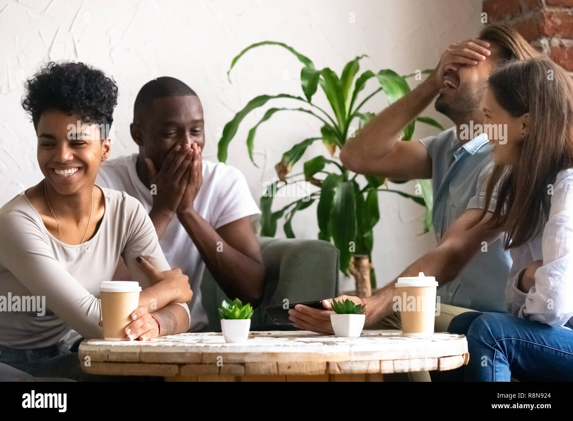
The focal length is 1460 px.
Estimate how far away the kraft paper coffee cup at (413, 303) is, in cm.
306.1
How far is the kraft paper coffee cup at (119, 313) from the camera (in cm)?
298.4
